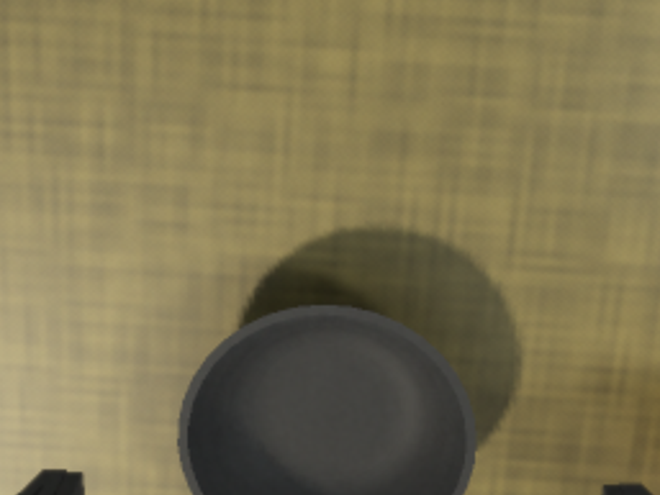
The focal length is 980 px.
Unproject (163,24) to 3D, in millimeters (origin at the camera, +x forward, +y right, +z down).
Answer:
(282, -49, -65)

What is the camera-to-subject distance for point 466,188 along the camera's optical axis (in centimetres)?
29.6

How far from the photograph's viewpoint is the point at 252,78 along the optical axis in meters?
0.287

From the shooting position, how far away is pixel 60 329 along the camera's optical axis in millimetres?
317

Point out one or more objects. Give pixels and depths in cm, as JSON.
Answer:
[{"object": "bowl", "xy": [327, 439], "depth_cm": 32.3}]

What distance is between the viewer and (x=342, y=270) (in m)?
0.307

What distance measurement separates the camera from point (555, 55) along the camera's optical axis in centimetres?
28.1

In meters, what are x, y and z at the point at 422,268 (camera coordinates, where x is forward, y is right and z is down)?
(0.306, 0.029, 0.006)

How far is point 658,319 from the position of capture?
0.309 metres

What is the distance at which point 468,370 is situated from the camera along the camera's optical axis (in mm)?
317

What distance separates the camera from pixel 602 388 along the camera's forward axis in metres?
0.318
